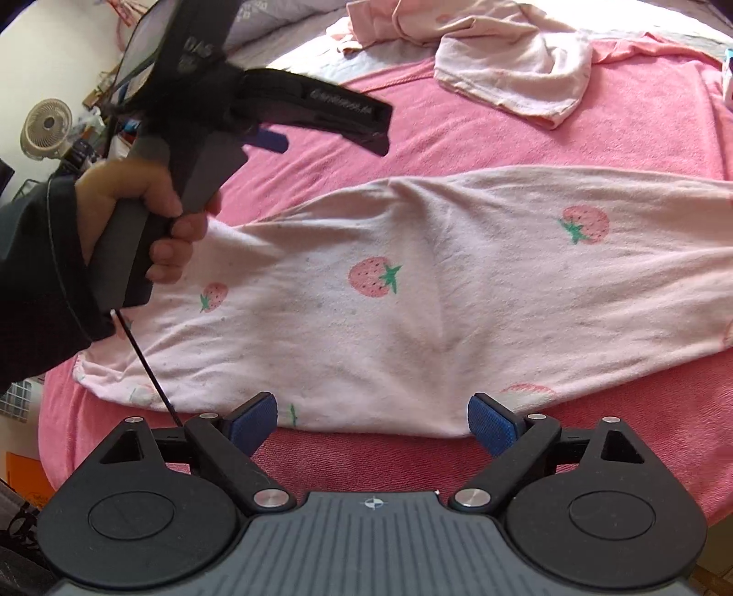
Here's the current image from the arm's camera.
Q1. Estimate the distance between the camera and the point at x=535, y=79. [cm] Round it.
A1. roughly 26 centimeters

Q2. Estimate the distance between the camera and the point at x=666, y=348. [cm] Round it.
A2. roughly 14 centimeters

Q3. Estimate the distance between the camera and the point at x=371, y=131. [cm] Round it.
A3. roughly 17 centimeters

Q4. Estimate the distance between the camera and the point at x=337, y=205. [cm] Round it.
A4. roughly 25 centimeters

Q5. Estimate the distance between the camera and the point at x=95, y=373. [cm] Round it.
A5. roughly 29 centimeters

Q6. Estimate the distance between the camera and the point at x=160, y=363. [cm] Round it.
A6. roughly 26 centimeters

